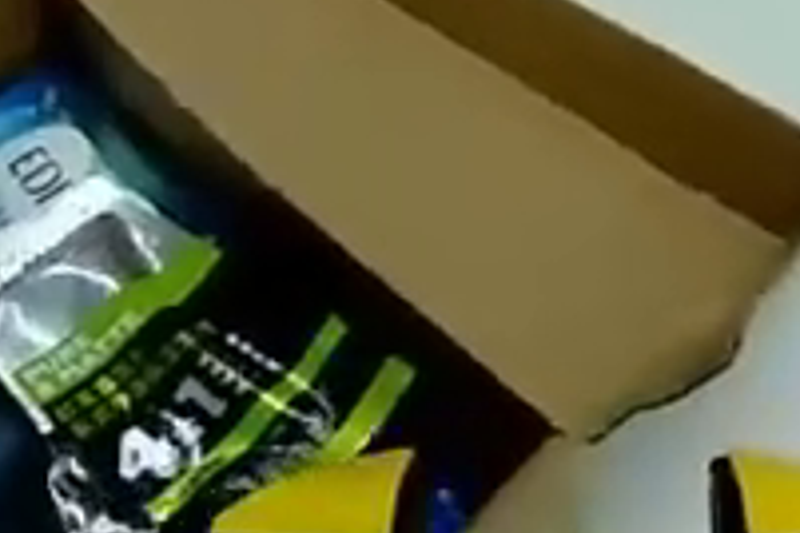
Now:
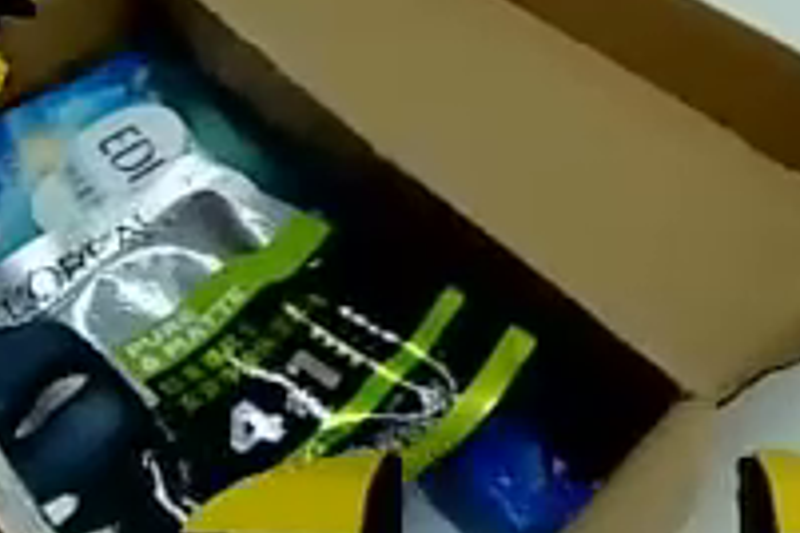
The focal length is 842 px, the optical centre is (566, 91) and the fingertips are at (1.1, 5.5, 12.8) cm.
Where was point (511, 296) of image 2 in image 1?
[389, 327]
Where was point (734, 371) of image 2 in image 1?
[604, 409]
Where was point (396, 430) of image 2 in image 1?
[277, 461]
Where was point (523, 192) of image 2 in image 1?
[406, 221]
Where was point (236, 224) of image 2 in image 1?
[133, 248]
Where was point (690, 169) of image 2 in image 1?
[590, 191]
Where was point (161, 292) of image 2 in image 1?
[59, 316]
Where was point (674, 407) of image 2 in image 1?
[546, 443]
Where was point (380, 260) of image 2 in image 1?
[267, 287]
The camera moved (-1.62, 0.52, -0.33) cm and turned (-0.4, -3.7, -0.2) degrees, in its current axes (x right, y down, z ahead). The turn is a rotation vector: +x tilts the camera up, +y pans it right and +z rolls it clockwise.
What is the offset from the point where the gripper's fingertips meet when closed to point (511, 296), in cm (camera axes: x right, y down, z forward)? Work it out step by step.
Match in image 1: (389, 327)
Lens distortion: too large to triangulate
Estimated depth ~ 19.7 cm
Right of the camera = (x - centre x) * depth / focal length = (511 - 566) * 19.7 / 842 = -1.3 cm
Down from the camera = (y - centre y) * depth / focal length = (296 - 91) * 19.7 / 842 = 4.8 cm
From the fingertips = (right, down, depth) - fingertips = (-1.3, 4.8, 19.7) - (1.1, 5.5, 12.8) = (-2.4, -0.7, 6.9) cm
Between the fingers? no
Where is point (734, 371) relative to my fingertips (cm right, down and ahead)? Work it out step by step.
Match in image 1: (604, 409)
Lens distortion: too large to triangulate
Estimated depth ~ 17.1 cm
Right of the camera ~ 3.6 cm
Down from the camera ~ 6.0 cm
From the fingertips = (right, down, depth) - fingertips = (3.6, 6.0, 17.1) - (1.1, 5.5, 12.8) = (2.5, 0.5, 4.3) cm
Between the fingers? no
